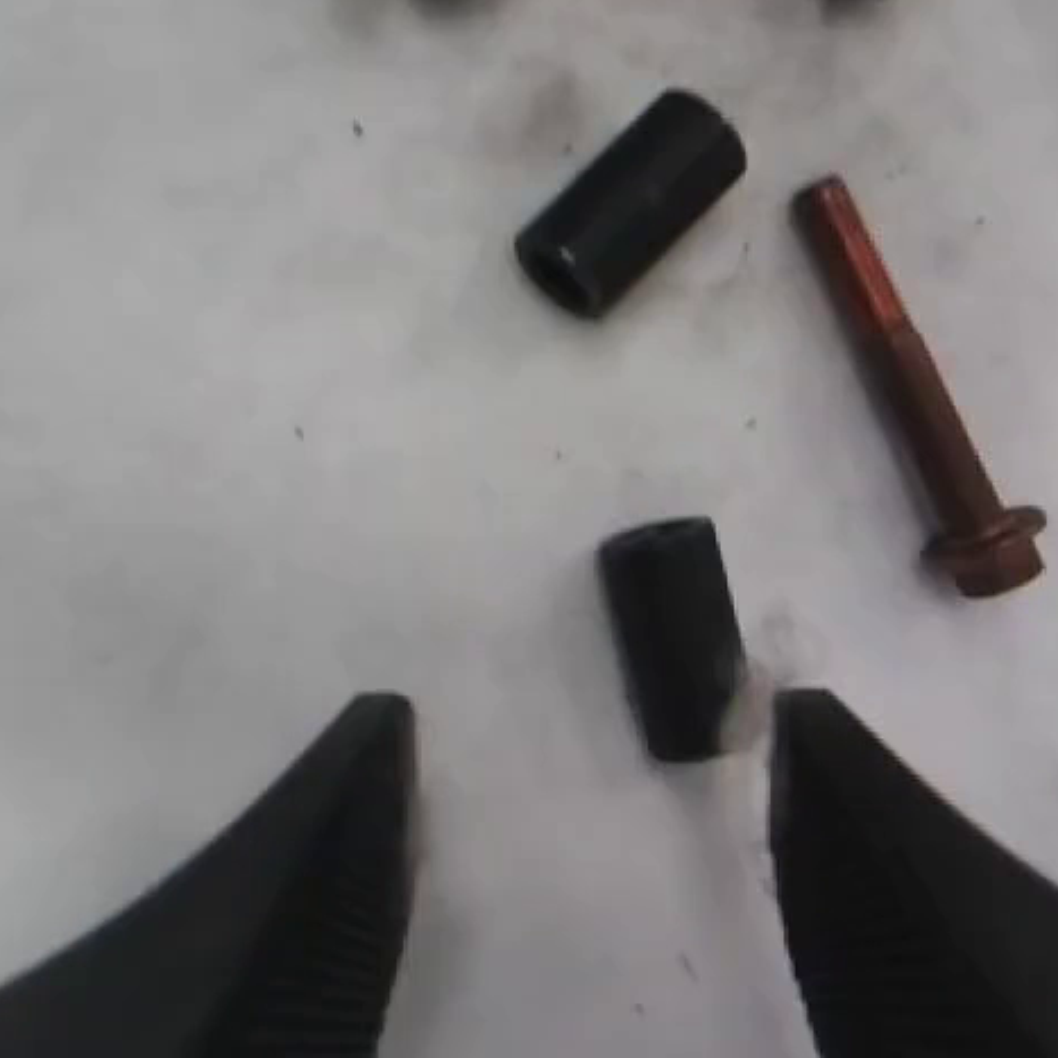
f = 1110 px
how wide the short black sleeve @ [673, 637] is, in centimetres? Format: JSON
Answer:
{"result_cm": 2}
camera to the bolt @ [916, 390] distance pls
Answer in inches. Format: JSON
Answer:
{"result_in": 7}
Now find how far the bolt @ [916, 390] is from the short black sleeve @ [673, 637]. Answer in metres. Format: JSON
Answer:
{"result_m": 0.06}
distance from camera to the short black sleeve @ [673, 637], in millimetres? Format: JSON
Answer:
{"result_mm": 167}
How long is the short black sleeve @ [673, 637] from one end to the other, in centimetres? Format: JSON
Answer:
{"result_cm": 4}
